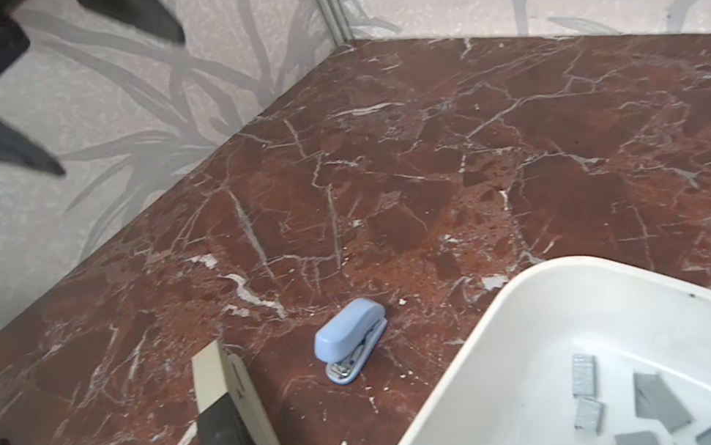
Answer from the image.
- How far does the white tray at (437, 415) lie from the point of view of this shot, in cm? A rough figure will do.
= 27
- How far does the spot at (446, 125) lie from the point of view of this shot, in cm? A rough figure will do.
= 57
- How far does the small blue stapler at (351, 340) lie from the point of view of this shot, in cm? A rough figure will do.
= 38
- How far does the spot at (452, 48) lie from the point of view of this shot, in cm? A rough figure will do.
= 72
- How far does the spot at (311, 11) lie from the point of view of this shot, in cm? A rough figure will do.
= 93
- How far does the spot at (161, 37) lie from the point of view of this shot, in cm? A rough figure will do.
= 25
